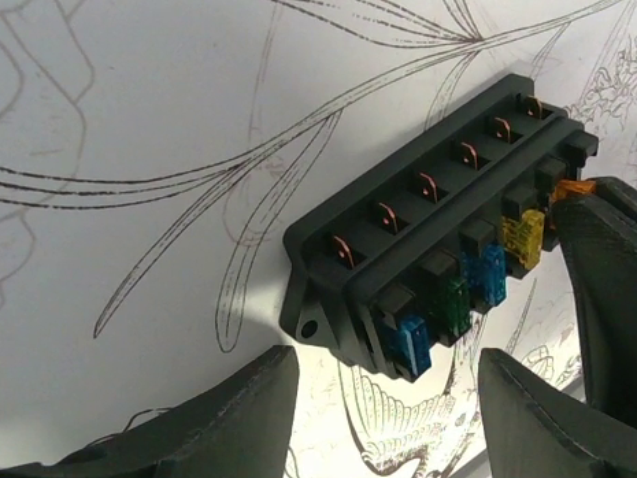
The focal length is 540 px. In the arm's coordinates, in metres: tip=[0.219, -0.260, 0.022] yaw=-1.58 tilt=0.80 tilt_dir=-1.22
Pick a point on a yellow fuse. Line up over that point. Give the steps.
Yellow fuse: pixel (522, 234)
Going straight down, the gripper lands at: (368, 356)
Error right in the picture ~ 0.046 m
Error up in the picture ~ 0.026 m
Picture right, in the arm's axes = (cos(yaw), sin(yaw)) = (cos(-1.58), sin(-1.58)) = (-0.009, -1.000)
Picture up, in the arm's axes = (-sin(yaw), cos(yaw)) = (1.000, -0.009)
Move = error right * picture right + error up * picture up = 0.046 * (-0.009, -1.000) + 0.026 * (1.000, -0.009) = (0.026, -0.046) m
Goal = tip + move = (0.219, -0.260) + (0.026, -0.046) = (0.245, -0.306) m
Distance to move = sqrt(0.026**2 + (-0.046)**2) = 0.053 m
Lined up already (within 0.02 m)? 0.053 >= 0.02, so no
